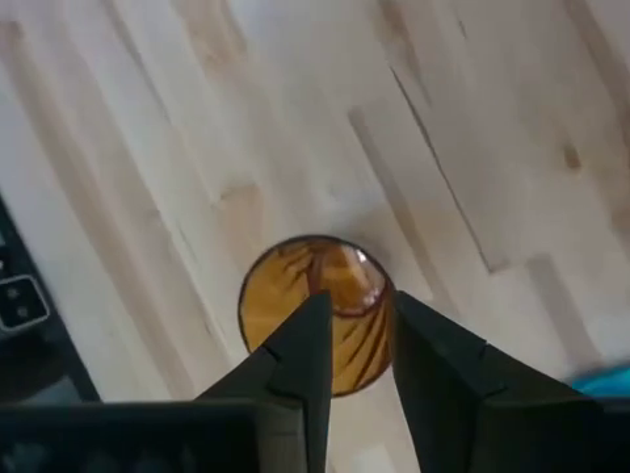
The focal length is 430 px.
The fingertips would draw even with the amber tumbler at (x=311, y=264) after a forward move of 115 mm.
Laterally, the amber tumbler at (x=311, y=264) lies away from the gripper tips by 20 mm left.
